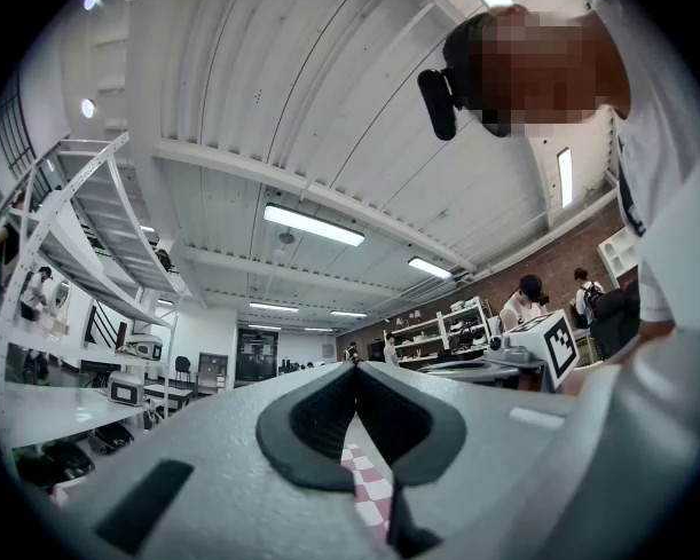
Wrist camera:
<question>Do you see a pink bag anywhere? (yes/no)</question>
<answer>No</answer>
